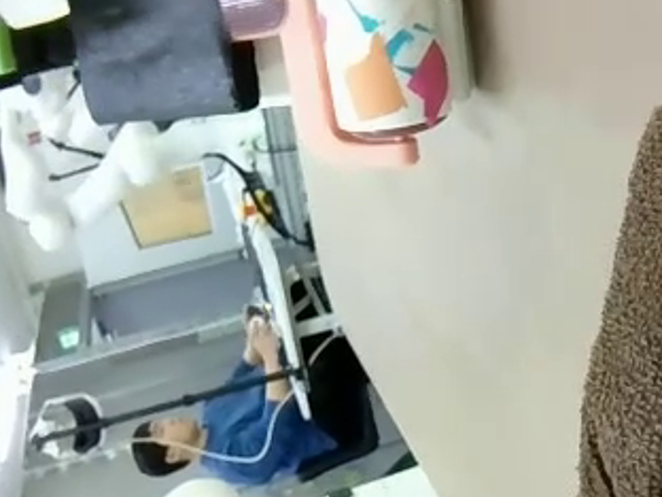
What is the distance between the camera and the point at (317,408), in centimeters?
Around 243.9 centimeters.
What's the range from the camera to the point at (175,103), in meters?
Maybe 0.316 meters.
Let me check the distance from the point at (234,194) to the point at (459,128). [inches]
Best guess: 94.2 inches.
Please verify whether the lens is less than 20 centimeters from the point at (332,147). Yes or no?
no
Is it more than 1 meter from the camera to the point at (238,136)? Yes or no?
yes
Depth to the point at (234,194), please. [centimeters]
Maybe 268.3 centimeters.
